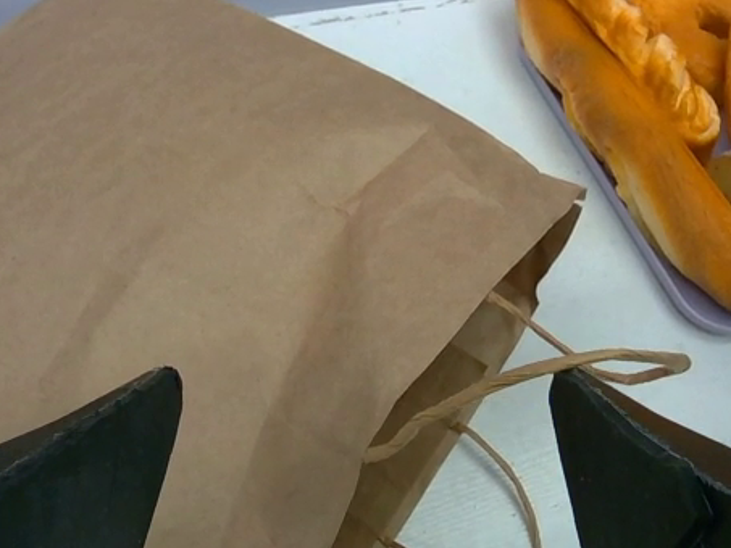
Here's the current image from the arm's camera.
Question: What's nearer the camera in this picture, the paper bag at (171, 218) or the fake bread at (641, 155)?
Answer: The paper bag is the nearer one.

